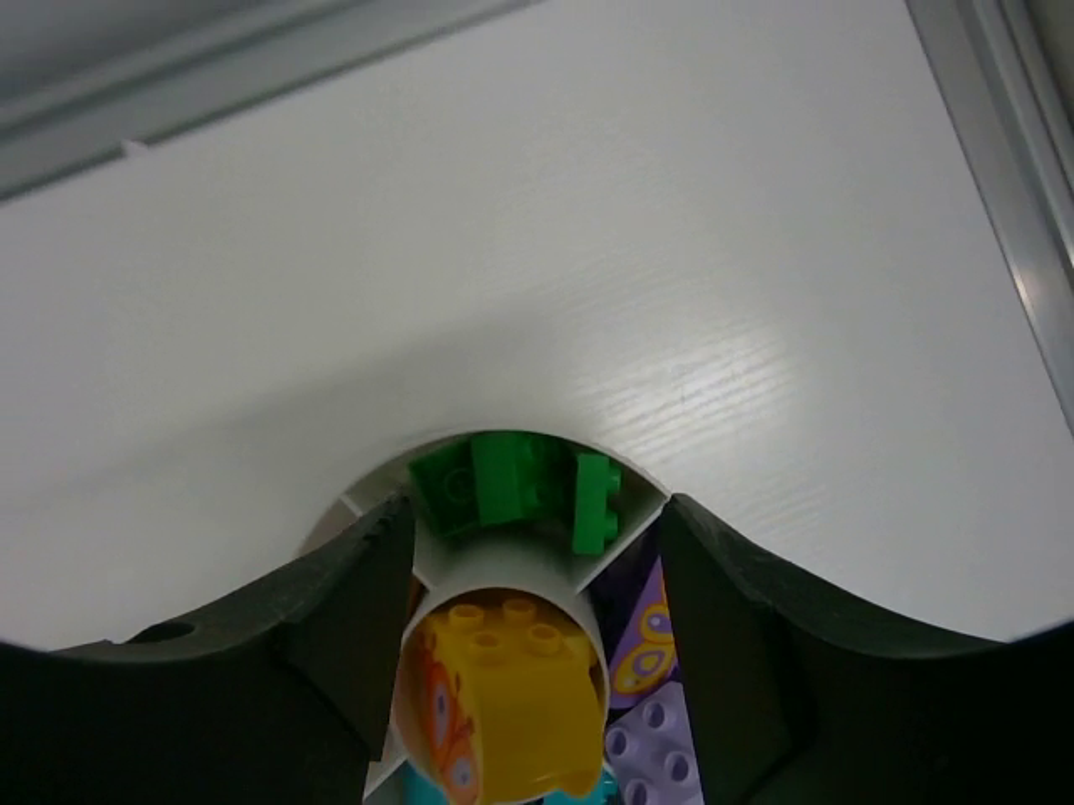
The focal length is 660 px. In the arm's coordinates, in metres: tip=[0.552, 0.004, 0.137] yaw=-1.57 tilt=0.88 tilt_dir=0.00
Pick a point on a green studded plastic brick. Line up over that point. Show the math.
Green studded plastic brick: at (598, 482)
Going straight down, the gripper lands at: (539, 484)
Offset right in the picture ≈ 0.018 m
Offset up in the picture ≈ 0.002 m
Picture right, in the arm's axes = (cos(yaw), sin(yaw)) = (cos(-1.57), sin(-1.57)) = (0.001, -1.000)
Picture up, in the arm's axes = (-sin(yaw), cos(yaw)) = (1.000, 0.001)
Move = offset right · picture right + offset up · picture up = 0.018 · (0.001, -1.000) + 0.002 · (1.000, 0.001) = (0.002, -0.018) m
New position = tip + move = (0.552, 0.004) + (0.002, -0.018) = (0.554, -0.014) m
Distance to move = √(0.002² + (-0.018)²) = 0.018 m
Already lined up (within 0.02 m)? 0.018 < 0.02, so yes
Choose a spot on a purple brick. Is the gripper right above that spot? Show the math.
Purple brick: at (646, 745)
Going straight down, the gripper lands at: (539, 484)
Offset right in the picture ≈ 0.032 m
Offset up in the picture ≈ -0.078 m
Picture right, in the arm's axes = (cos(yaw), sin(yaw)) = (cos(-1.57), sin(-1.57)) = (0.001, -1.000)
Picture up, in the arm's axes = (-sin(yaw), cos(yaw)) = (1.000, 0.001)
Move = offset right · picture right + offset up · picture up = 0.032 · (0.001, -1.000) + (-0.078) · (1.000, 0.001) = (-0.078, -0.032) m
New position = tip + move = (0.552, 0.004) + (-0.078, -0.032) = (0.474, -0.028) m
Distance to move = √((-0.078)² + (-0.032)²) = 0.084 m
Lined up (within 0.02 m)? 0.084 ≥ 0.02, so no
